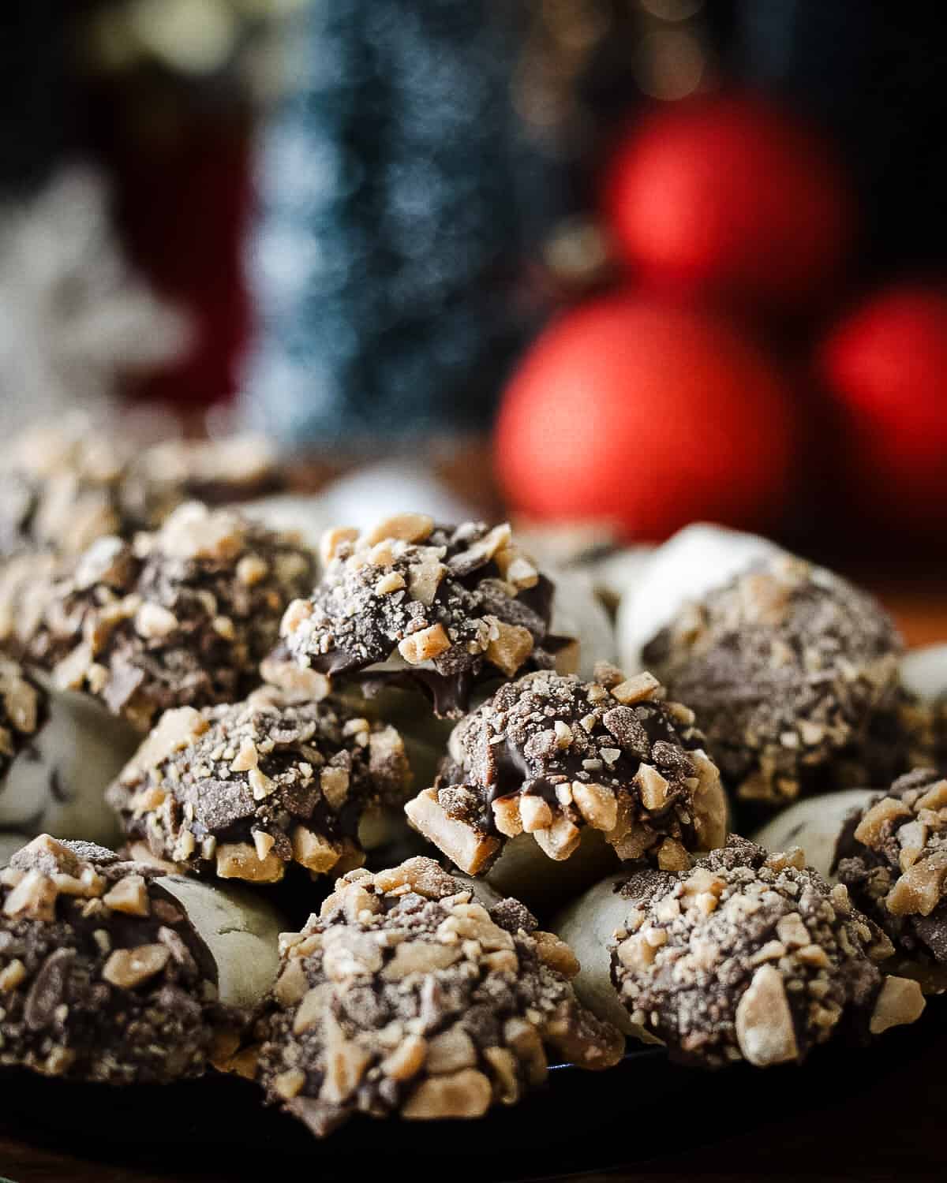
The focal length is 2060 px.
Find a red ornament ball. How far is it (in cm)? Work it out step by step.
Position in the image: (646, 421)
Endpoints: (502, 409), (793, 435)
Apparent span = √((793 − 502)² + (435 − 409)²) = 292 px
Real span ≈ 6.1 cm
Distance = focal length × real span ÷ apparent span = 2060 × 6.1 ÷ 292 = 43.0 cm
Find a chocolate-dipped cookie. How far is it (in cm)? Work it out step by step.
Position in the image: (421, 1003)
Endpoints: (260, 1017), (612, 1028)
Apparent span = √((612 − 260)² + (1028 − 1017)²) = 352 px
Real span ≈ 3.9 cm
Distance = focal length × real span ÷ apparent span = 2060 × 3.9 ÷ 352 = 22.8 cm
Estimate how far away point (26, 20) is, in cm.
58.1
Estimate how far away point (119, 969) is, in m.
0.23
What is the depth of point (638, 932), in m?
0.24
